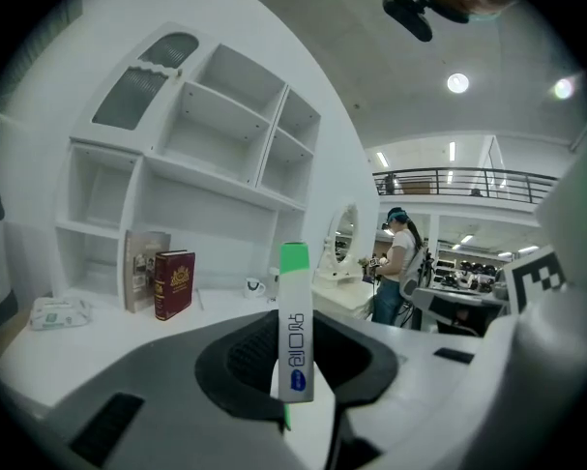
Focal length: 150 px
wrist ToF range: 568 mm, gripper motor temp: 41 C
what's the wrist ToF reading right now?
568 mm

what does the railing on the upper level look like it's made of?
metal, by the look of it

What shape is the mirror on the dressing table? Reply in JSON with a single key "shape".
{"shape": "oval"}

Looking at this photo, is the surface at 421,245 farther from the camera than the surface at 375,151?
nope

What is the distance between the surface at 285,166 and the spot at 295,325, measured point to point?
about 989 mm

Please tell me the depth of the spot at 295,325 as seen from the camera.
about 90 mm

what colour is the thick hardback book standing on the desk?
dark red / maroon

Which lies at the greater depth: the surface at 418,187 or the surface at 246,290?
the surface at 418,187

